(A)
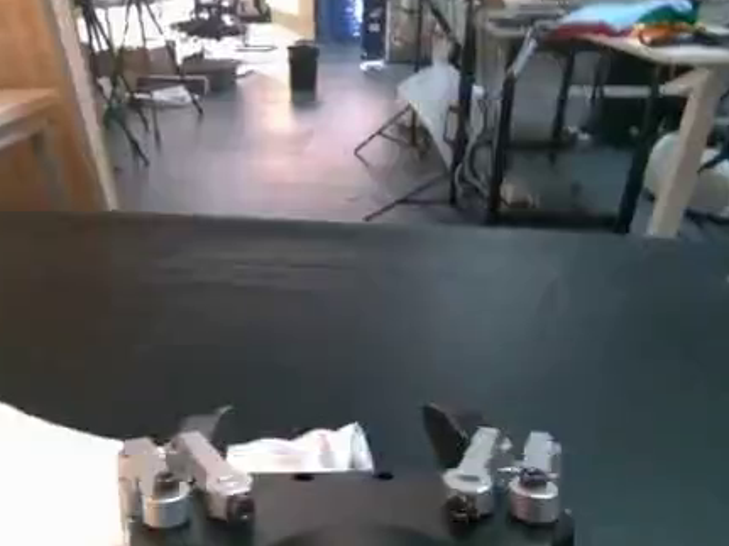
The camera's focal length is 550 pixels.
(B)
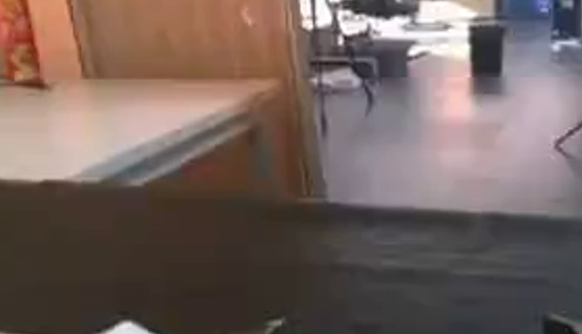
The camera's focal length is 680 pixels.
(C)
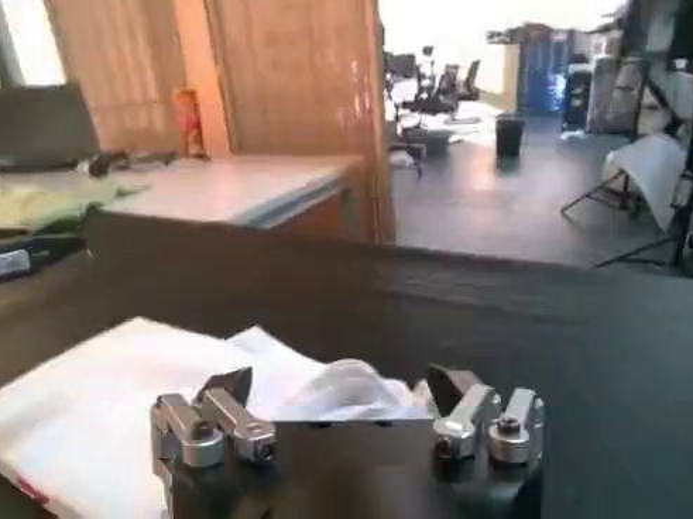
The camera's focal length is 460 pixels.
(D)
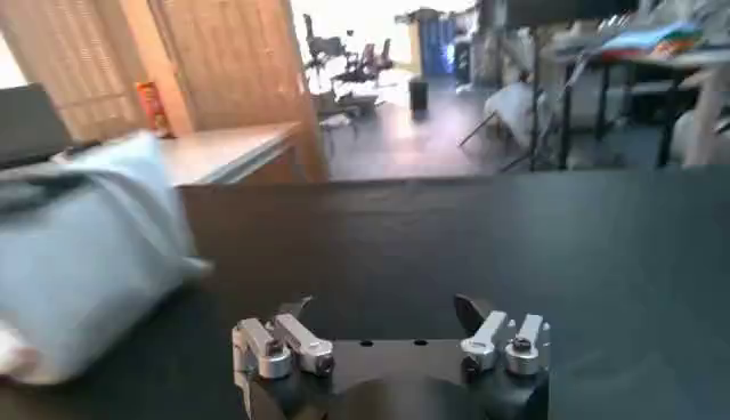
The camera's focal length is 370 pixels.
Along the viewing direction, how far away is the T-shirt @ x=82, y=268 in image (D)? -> roughly 30.9 cm
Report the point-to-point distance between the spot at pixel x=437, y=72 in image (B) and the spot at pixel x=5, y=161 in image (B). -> roughly 483.8 cm
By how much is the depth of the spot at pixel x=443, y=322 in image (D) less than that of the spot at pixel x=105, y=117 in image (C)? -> 158.5 cm
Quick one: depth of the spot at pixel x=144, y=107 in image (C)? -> roughly 190.8 cm
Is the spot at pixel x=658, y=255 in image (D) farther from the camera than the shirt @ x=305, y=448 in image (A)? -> yes
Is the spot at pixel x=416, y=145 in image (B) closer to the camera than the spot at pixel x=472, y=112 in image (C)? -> yes
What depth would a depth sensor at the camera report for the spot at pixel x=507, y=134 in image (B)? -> roughly 363.1 cm
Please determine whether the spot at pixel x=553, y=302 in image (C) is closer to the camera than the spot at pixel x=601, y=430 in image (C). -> no
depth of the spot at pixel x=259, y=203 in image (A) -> roughly 268.7 cm
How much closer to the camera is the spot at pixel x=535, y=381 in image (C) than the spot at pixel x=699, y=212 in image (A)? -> 225.8 cm
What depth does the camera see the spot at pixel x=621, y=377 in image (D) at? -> roughly 26.2 cm
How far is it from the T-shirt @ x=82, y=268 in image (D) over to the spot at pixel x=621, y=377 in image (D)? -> roughly 42.9 cm
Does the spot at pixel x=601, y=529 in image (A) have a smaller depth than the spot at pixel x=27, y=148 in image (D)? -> yes
